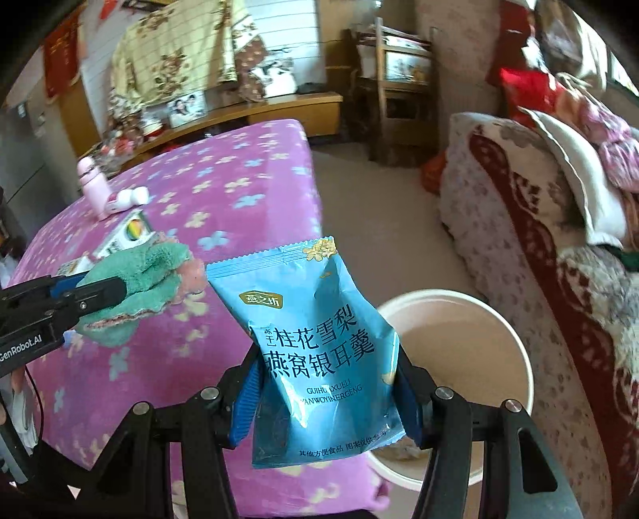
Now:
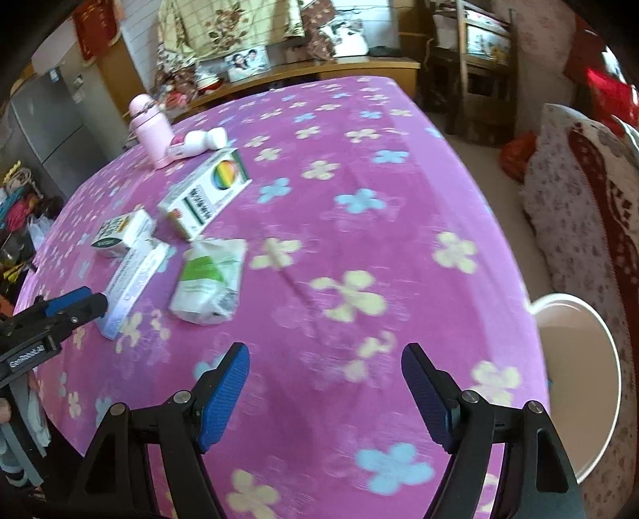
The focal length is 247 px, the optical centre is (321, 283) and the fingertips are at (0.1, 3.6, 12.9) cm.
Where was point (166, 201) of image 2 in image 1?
[98, 250]
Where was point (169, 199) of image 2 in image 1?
[99, 249]
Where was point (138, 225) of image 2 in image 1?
[82, 268]
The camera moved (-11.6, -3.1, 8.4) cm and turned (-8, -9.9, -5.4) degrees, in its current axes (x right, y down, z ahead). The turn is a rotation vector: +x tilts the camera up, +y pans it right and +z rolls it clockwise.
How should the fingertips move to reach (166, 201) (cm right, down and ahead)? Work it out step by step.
Same point in image 1: (98, 250)
Lens distortion: too large to triangulate
Depth ≈ 19.8 cm
Right of the camera ≈ -15.3 cm
Down from the camera ≈ -8.1 cm
Offset = (right, down, depth) - fingertips = (-15.3, -8.1, 19.8) - (0.1, 3.6, 12.9) = (-15.4, -11.7, 6.9) cm
Would closing now pinch that exact spot? no
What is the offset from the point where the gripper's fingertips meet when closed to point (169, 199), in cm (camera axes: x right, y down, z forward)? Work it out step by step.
Same point in image 1: (99, 249)
Lens distortion: too large to triangulate
Depth ≈ 19.8 cm
Right of the camera ≈ -14.9 cm
Down from the camera ≈ -8.2 cm
Offset = (right, down, depth) - fingertips = (-14.9, -8.2, 19.8) - (0.1, 3.6, 12.9) = (-15.0, -11.8, 6.9) cm
Would closing now pinch that exact spot? no
